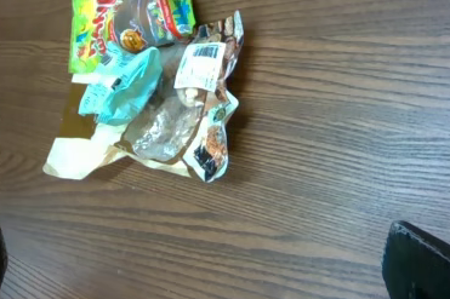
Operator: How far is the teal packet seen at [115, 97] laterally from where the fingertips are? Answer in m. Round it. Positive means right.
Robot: -0.06
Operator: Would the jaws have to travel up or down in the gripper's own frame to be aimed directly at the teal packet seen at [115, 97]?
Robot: down
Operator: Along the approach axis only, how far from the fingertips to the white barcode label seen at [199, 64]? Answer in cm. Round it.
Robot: 26
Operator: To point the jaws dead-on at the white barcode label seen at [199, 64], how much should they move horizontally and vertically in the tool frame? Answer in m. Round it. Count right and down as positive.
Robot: (0.01, 0.05)
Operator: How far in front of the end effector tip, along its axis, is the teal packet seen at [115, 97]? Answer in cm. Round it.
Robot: 20
